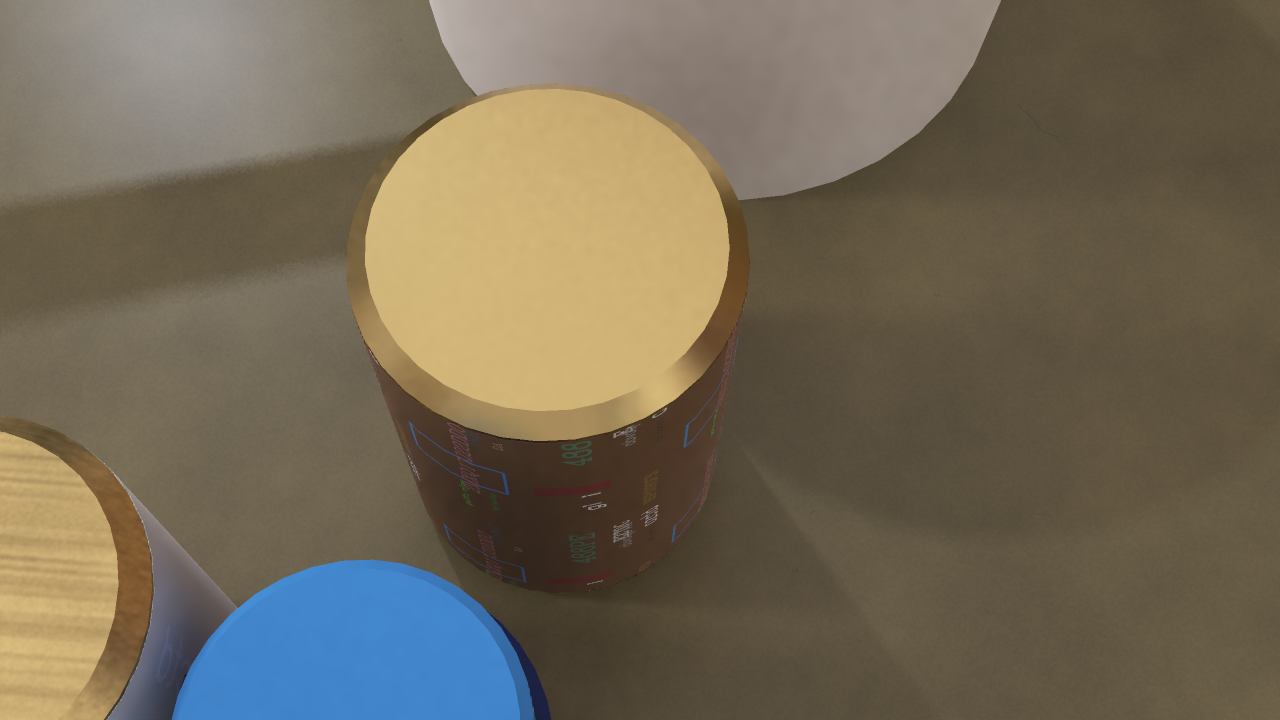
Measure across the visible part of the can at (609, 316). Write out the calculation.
Real span ≈ 7.1 cm
Edge pixels: (385, 399), (749, 265)
Apparent span = √((749 - 385)² + (399 - 265)²) = 388 px
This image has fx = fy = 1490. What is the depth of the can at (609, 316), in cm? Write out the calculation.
Depth = focal length · real span / apparent span = 1490 · 7.1 / 388 = 27.3 cm
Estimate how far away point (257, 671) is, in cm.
23.3
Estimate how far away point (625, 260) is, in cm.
26.9
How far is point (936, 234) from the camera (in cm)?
39.8
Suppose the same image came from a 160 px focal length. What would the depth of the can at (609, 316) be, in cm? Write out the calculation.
Depth = focal length · real span / apparent span = 160 · 7.1 / 388 = 2.9 cm
